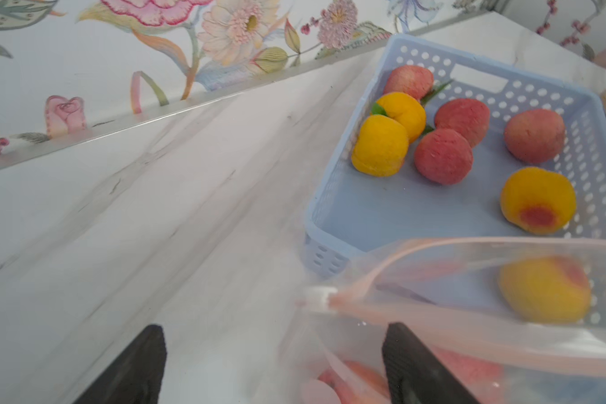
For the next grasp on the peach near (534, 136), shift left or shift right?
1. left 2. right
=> 2.
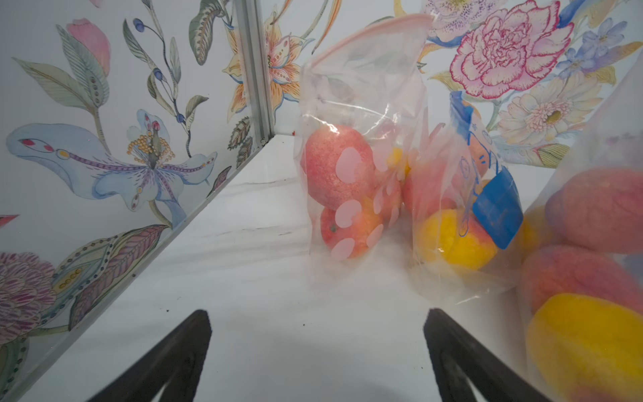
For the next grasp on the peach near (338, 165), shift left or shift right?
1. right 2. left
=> 1.
